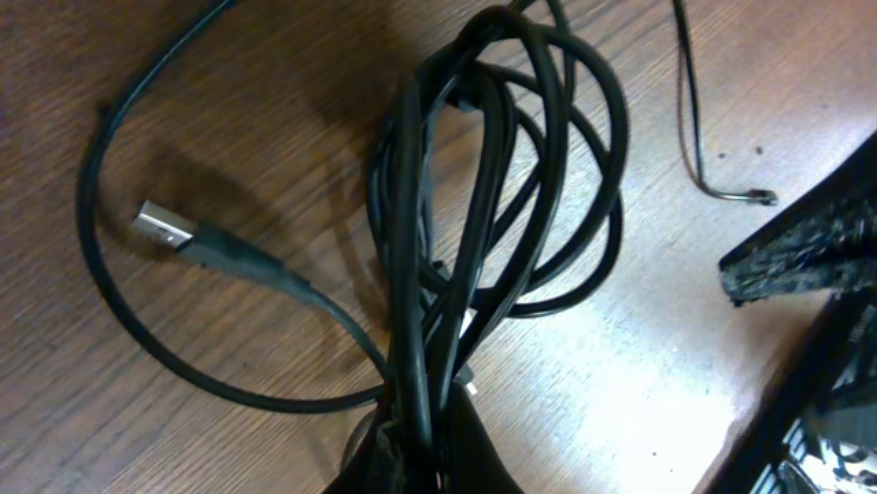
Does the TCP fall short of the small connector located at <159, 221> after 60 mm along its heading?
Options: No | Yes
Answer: No
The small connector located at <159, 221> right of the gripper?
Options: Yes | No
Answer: No
